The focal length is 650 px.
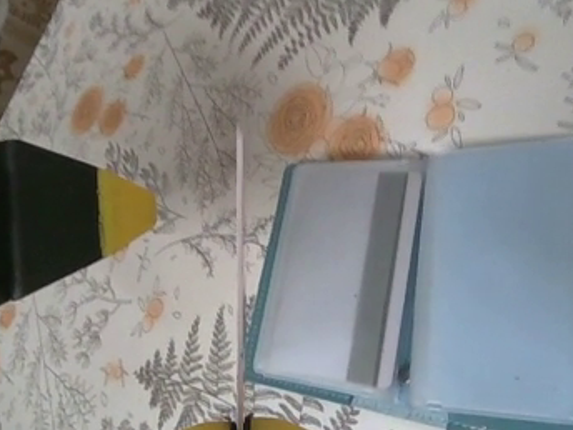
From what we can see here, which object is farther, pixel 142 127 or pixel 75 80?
pixel 75 80

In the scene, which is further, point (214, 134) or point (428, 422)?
point (214, 134)

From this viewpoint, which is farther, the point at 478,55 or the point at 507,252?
the point at 478,55

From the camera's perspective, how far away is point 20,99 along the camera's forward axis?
1.856ft

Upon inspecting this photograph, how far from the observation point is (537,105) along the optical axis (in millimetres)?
254

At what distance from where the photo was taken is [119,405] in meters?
0.354

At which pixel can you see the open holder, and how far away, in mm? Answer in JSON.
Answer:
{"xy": [467, 282], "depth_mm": 237}

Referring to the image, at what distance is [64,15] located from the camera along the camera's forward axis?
562mm

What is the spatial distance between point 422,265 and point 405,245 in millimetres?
11

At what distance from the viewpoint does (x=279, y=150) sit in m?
0.335

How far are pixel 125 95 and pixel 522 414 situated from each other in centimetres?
33.6

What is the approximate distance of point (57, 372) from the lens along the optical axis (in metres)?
0.399

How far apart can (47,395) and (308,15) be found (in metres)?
0.279

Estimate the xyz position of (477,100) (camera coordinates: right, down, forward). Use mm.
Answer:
(77, -47, 272)

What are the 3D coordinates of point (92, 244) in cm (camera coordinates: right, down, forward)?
(-7.5, 1.1, 24.5)

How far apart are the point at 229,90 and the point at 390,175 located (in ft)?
0.466

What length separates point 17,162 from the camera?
23.2 centimetres

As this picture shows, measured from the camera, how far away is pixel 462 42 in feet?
0.933
